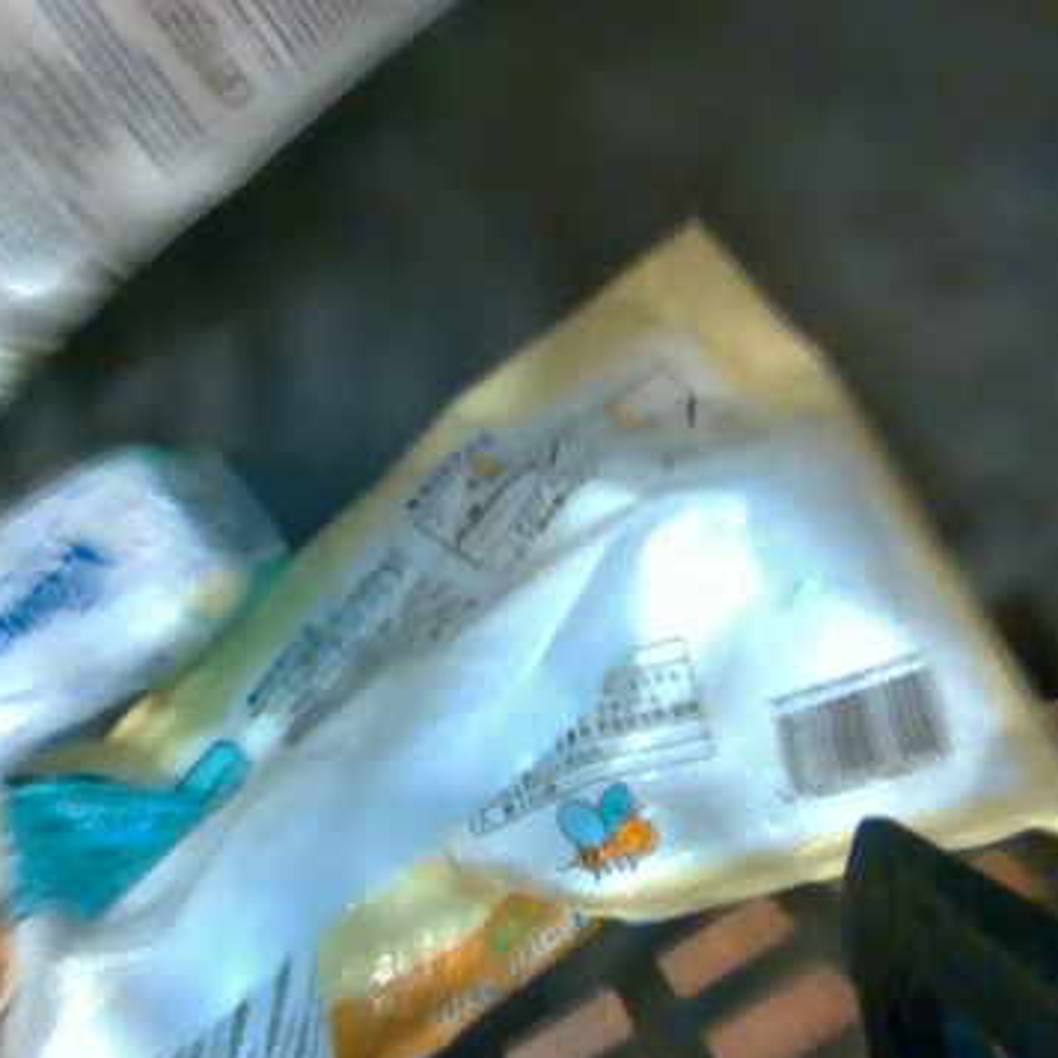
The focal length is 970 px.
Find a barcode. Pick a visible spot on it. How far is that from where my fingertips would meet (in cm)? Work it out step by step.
Where the fingertips would meet: at (405, 880), depth: about 9.5 cm
Barcode: at (860, 726), depth: about 16.1 cm
Forward = object depth - fingertip depth = 16.1 - 9.5 = 6.6 cm
Right of the fingertips: about 7.6 cm
Down from the fingertips: about -0.2 cm
Straight-line distance = sqrt(forward^2 + right^2 + down^2) = sqrt(6.6^2 + 7.6^2 + (-0.2)^2) = 10.1 cm
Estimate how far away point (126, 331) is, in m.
0.196
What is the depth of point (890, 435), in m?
0.202
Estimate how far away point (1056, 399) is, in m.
0.202
